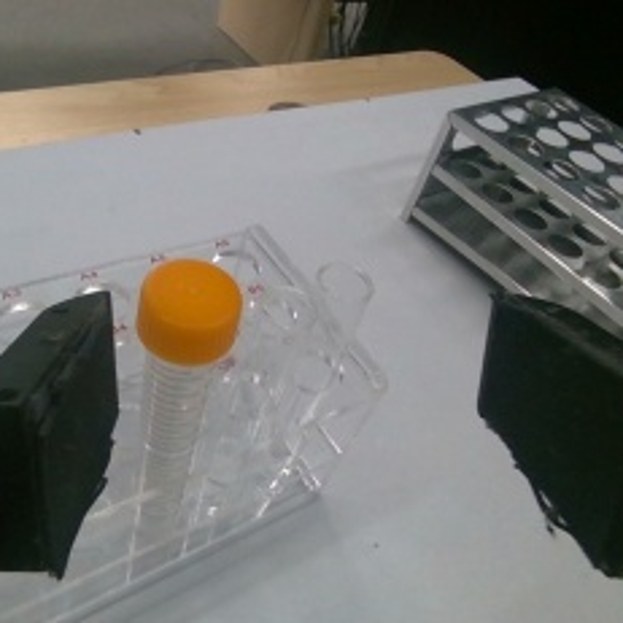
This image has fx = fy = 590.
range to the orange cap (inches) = 4.6
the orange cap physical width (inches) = 0.8
